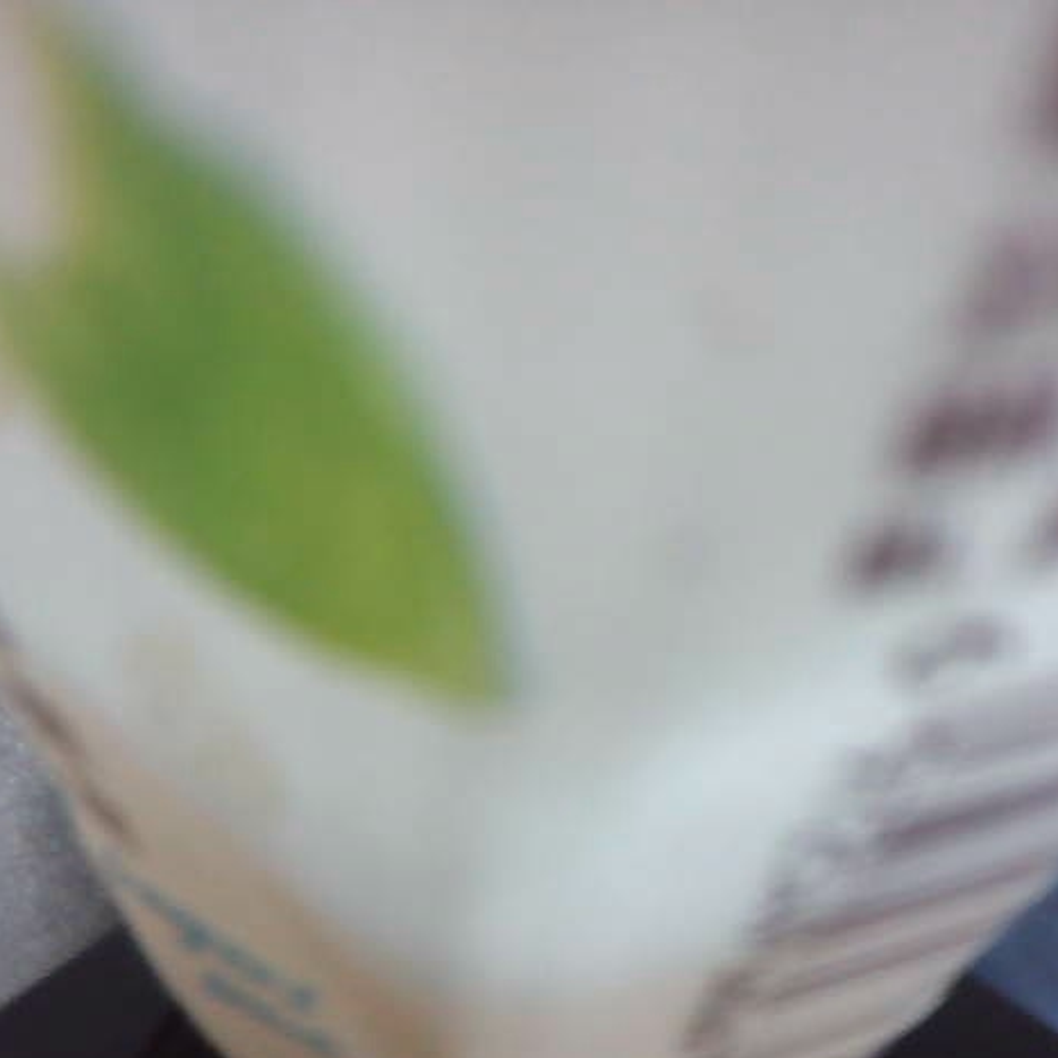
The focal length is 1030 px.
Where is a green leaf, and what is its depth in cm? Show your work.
Pixel: (191, 340)
Edge pixels: (66, 198), (491, 693)
Size in pixels = √((491 - 66)² + (693 - 198)²) = 652 px
True size ≈ 3.4 cm
Distance = focal length × true size / size in pixels = 1030 × 3.4 / 652 = 5.4 cm
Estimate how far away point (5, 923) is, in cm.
16.3
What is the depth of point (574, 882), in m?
0.057
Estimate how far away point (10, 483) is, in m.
0.061
